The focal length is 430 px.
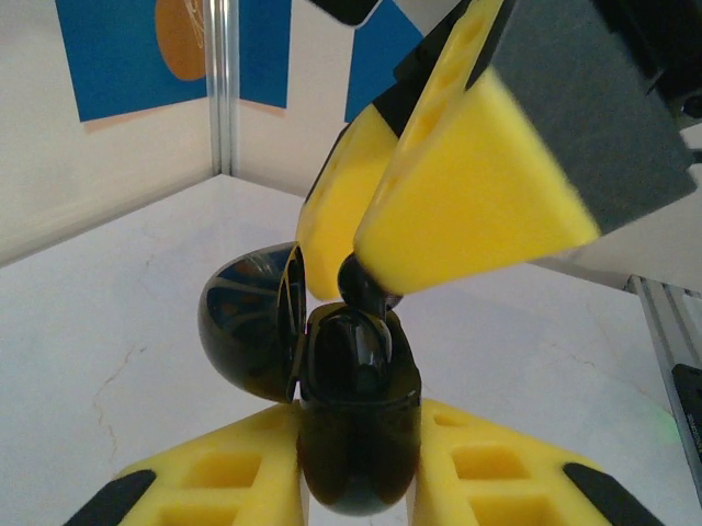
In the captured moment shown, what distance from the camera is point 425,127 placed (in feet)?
0.28

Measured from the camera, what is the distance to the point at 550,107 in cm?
7.0

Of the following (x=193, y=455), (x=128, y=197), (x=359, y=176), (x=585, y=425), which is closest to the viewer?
(x=193, y=455)

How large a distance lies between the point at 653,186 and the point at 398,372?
58 mm

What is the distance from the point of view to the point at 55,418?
329mm

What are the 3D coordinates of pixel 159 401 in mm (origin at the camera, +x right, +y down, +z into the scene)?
(-159, 115, 354)

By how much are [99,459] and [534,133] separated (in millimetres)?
355

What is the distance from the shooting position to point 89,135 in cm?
56.8

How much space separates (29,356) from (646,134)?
464 millimetres

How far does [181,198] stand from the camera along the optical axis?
683 millimetres

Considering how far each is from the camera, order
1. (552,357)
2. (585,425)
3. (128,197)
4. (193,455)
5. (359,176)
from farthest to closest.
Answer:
(128,197) → (552,357) → (585,425) → (359,176) → (193,455)

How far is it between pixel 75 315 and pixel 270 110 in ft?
1.59

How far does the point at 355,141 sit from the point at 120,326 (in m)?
0.38

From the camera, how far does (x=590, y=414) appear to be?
0.40 metres

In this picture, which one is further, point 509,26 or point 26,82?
point 26,82

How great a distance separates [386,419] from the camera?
6.2cm

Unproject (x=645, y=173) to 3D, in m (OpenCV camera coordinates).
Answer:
(0.053, -0.016, 0.078)

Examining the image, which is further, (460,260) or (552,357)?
(552,357)

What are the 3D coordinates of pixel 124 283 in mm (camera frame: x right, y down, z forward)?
(-256, 24, 483)

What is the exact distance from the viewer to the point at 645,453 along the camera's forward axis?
0.37 m

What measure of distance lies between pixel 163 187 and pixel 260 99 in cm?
22.9

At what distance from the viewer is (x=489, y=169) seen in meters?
0.07
